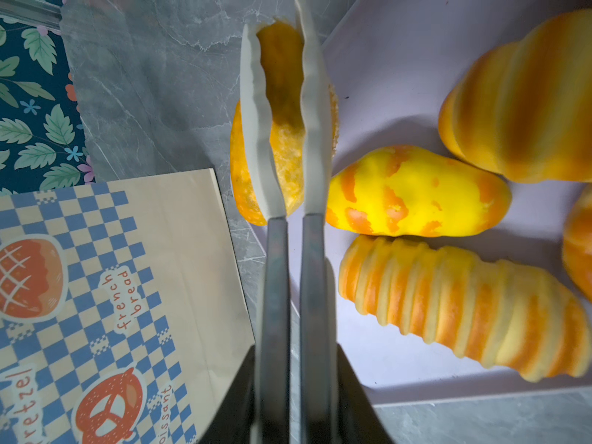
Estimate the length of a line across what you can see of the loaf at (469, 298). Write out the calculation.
Actual size ≈ 5.8 cm
Endpoints: (453, 352), (481, 260)
Size in pixels = √((481 - 453)² + (352 - 260)²) = 96 px
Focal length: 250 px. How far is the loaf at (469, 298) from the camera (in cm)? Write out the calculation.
Distance = focal length · actual size / size in pixels = 250 · 5.8 / 96 = 15.1 cm
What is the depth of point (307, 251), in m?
0.082
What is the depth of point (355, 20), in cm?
18.7
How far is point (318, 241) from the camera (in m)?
0.083
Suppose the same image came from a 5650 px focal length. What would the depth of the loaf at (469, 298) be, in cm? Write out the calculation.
Distance = focal length · actual size / size in pixels = 5650 · 5.8 / 96 = 341.4 cm
